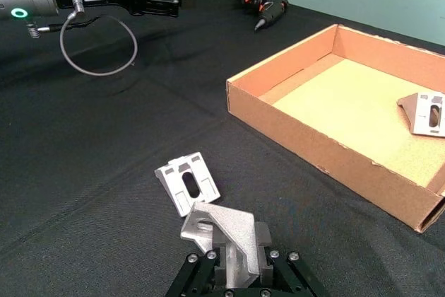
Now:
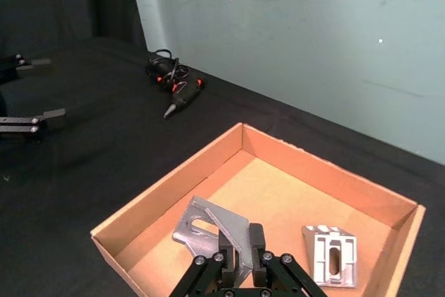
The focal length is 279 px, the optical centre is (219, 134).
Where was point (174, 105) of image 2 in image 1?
[263, 20]
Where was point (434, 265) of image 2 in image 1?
out of view
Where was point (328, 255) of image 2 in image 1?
[429, 111]
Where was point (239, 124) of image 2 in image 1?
[334, 25]
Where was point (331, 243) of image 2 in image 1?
[433, 100]
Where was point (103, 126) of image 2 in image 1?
[200, 35]
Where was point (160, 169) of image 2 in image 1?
hidden
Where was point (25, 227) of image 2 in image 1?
[157, 92]
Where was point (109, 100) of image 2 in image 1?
[199, 18]
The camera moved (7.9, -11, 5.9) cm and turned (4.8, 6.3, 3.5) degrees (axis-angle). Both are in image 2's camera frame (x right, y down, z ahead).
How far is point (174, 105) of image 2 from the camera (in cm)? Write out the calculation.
Match in image 1: (263, 20)
Lens distortion: small
Without the rotation = (263, 20) rotated by (-4.8, -6.3, -3.5) degrees = (225, 46)
Disparity in y = 46 - 105 = -59 px
Pixels from centre = 46 - 134 = -88 px
Depth = (focal length × move down - pixels from centre × move ahead) / disparity = (279 × (-11) - (-88) × 5.9) / (-59) = (-3069 - (-519.2)) / (-59) = -2549.8 / (-59) = 43.2 cm
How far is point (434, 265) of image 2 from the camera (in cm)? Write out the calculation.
Match in image 1: out of view, so can't triangulate
Estimated depth ≈ 24.0 cm
